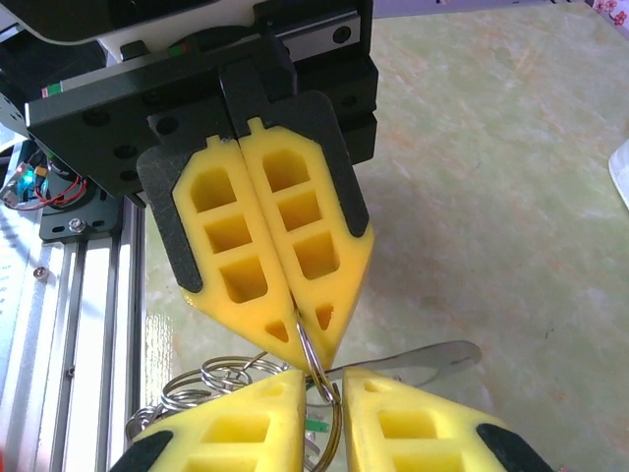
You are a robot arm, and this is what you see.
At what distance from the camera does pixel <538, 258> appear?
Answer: 366 mm
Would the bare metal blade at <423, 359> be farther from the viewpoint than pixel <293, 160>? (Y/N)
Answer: Y
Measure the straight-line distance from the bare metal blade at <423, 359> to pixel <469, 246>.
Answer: 124 mm
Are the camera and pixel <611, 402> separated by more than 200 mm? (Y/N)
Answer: Y
